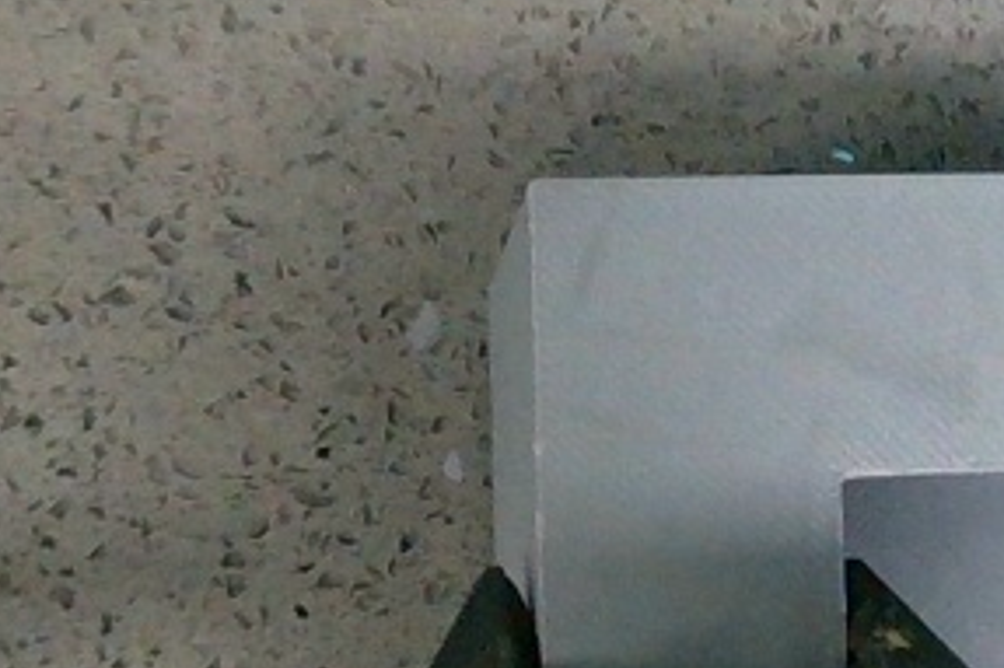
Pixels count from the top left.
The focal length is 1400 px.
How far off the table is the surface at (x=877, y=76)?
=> It's 0.0 centimeters up.
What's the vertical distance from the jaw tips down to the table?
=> The tips are 7.0 centimeters up.
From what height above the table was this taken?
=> The camera is at 17.0 centimeters.
